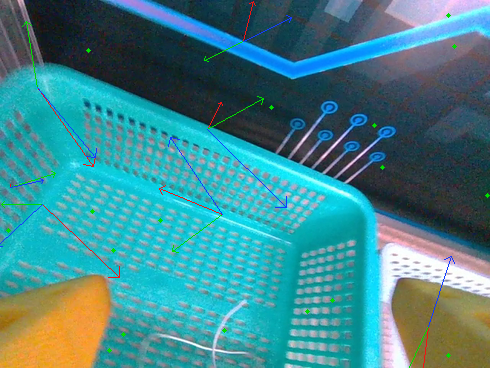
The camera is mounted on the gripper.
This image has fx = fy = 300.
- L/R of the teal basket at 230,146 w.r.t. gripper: left
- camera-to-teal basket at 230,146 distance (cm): 28
